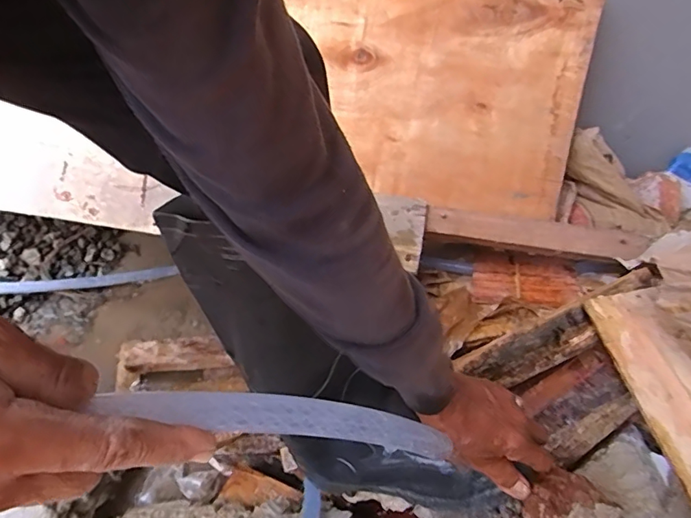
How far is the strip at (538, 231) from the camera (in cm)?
70.6
